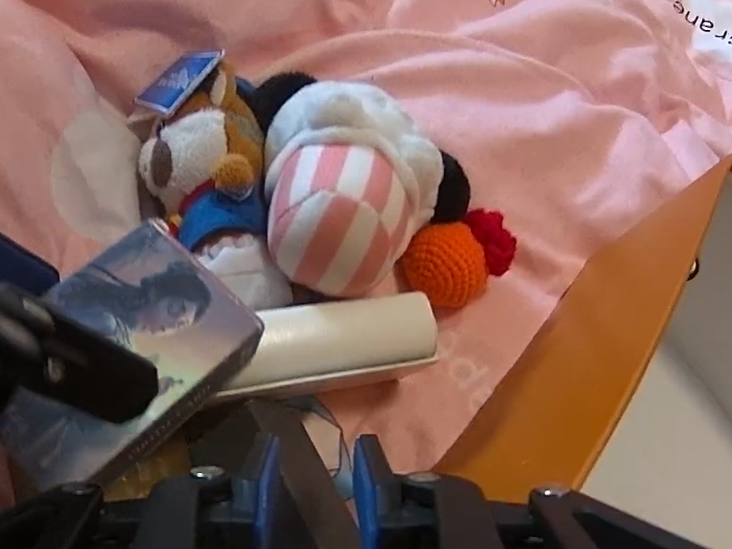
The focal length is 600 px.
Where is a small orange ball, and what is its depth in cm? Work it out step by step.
Pixel: (446, 265)
Opposite edges: (412, 288), (479, 243)
Apparent size = sqrt((479 - 412)**2 + (288 - 243)**2) = 81 px
True size ~ 3.9 cm
Distance = focal length * true size / apparent size = 600 * 3.9 / 81 = 28.9 cm
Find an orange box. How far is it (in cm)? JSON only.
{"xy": [701, 383], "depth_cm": 31.7}
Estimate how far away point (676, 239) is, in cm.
21.1
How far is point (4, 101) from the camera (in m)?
0.217
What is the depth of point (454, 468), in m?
0.232
